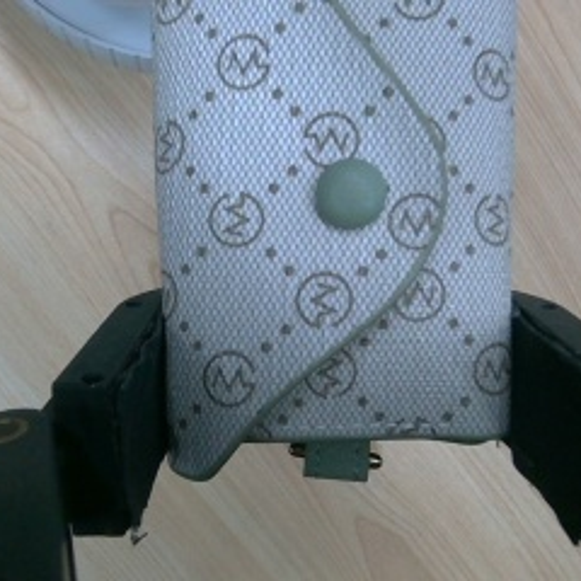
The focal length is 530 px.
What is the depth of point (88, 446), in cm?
6.8
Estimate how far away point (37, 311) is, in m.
0.22
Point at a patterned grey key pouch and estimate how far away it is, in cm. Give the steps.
Location: (335, 102)
Edges: (163, 239), (507, 239)
Apparent size = 507 - 163 = 344 px
True size ≈ 5.4 cm
Depth = focal length * true size / apparent size = 530 * 5.4 / 344 = 8.3 cm
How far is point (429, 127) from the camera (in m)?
0.08
